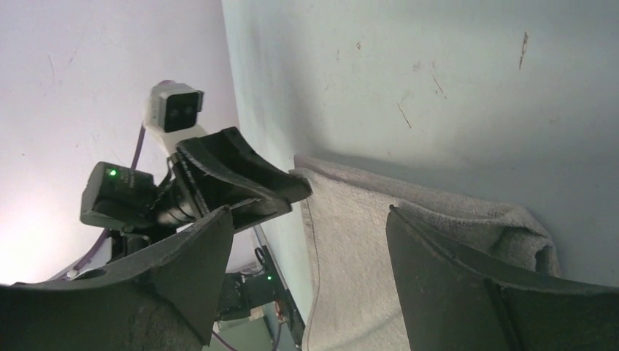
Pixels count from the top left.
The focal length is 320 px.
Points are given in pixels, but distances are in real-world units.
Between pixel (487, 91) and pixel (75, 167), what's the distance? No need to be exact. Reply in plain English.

My estimate is 84 cm.

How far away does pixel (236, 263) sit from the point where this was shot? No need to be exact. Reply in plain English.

About 101 cm.

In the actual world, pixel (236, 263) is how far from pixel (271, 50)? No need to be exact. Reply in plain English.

81 cm or so.

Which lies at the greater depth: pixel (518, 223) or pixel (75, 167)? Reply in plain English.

Pixel (75, 167) lies farther out.

